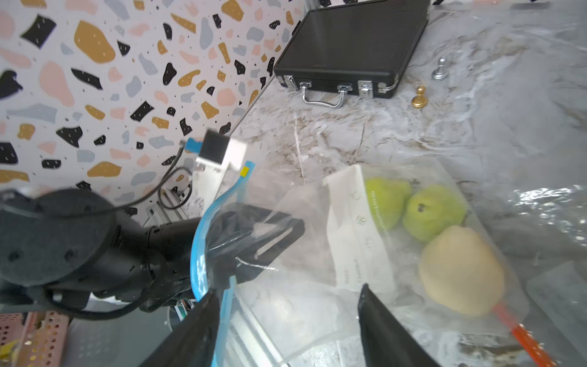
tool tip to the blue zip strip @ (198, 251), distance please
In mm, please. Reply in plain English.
111 mm from the fingertips.
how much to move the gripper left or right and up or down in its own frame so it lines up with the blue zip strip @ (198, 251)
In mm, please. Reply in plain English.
Shift 78 mm to the left and 39 mm down.
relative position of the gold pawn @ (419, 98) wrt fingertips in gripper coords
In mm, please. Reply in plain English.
235 mm to the right, 48 mm up and 338 mm forward.
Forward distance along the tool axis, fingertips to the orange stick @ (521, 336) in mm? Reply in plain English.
Estimated 71 mm.
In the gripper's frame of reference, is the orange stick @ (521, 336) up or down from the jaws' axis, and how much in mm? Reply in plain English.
Target offset 155 mm down.
